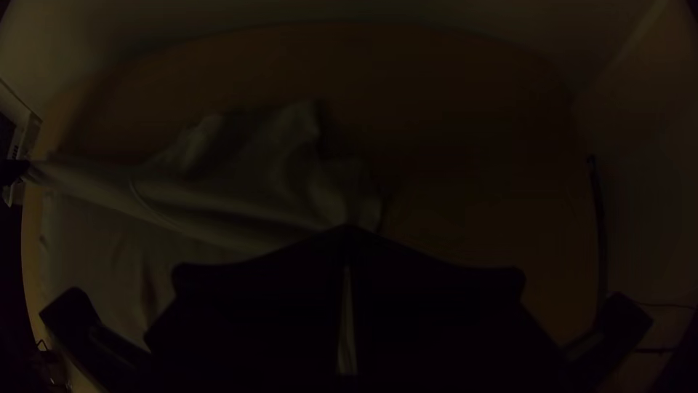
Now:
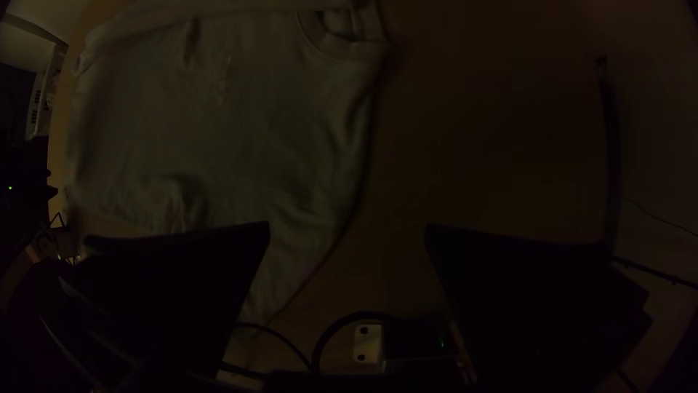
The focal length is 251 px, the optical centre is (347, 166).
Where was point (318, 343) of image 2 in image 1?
out of view
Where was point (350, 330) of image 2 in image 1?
out of view
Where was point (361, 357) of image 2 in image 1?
out of view
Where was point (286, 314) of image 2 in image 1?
out of view
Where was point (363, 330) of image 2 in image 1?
out of view
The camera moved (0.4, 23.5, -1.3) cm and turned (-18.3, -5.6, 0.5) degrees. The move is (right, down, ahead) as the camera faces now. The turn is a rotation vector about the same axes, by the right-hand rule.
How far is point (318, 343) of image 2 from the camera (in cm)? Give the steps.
Same point in image 1: out of view, so can't triangulate
Depth ≈ 21.0 cm
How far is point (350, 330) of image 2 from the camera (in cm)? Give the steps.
Same point in image 1: out of view, so can't triangulate
Depth ≈ 20.8 cm
